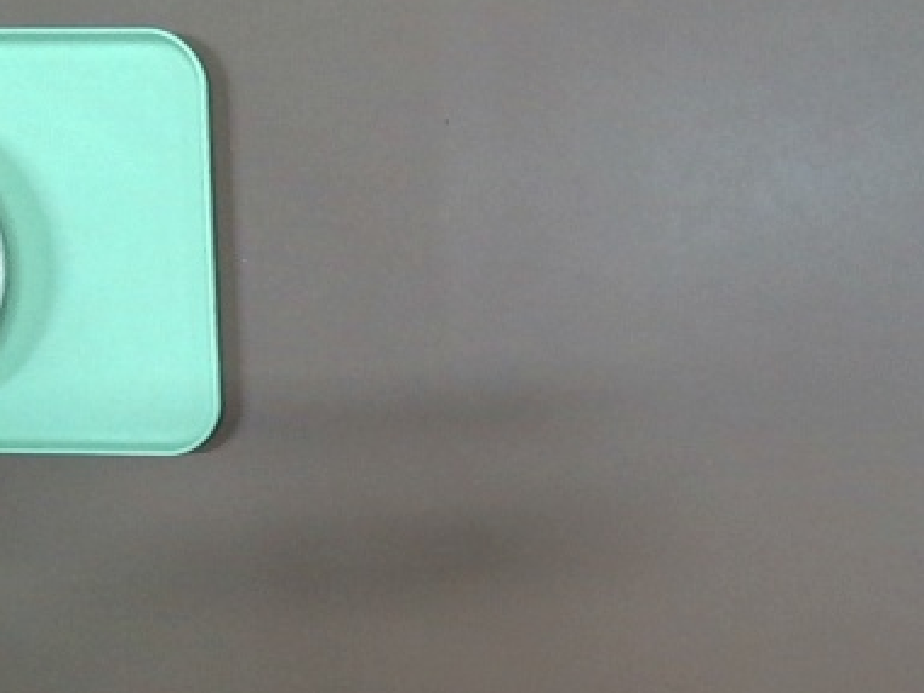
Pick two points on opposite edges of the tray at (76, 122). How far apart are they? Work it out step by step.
Real size ≈ 26.8 cm
Edge pixels: (12, 30), (12, 451)
Size in the image = 451 - 30 = 421 px
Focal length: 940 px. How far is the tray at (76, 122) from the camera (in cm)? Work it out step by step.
Distance = focal length * real size / size in the image = 940 * 26.8 / 421 = 59.8 cm
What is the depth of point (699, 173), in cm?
58.1
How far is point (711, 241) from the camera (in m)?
0.59
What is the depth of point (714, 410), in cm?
60.1
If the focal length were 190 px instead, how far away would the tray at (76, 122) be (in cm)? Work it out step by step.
Distance = focal length * real size / size in the image = 190 * 26.8 / 421 = 12.1 cm
